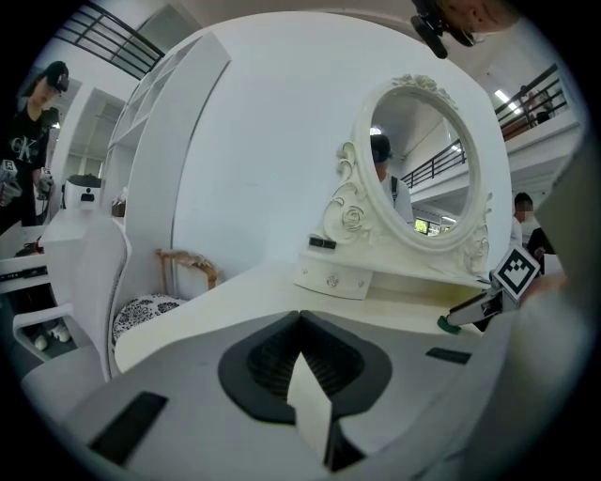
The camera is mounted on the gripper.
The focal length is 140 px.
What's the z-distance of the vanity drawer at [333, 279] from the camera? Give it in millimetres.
288 mm
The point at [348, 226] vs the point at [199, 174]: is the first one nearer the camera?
yes
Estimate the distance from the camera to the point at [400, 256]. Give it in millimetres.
366 mm
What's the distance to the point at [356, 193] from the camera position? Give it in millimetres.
376 mm
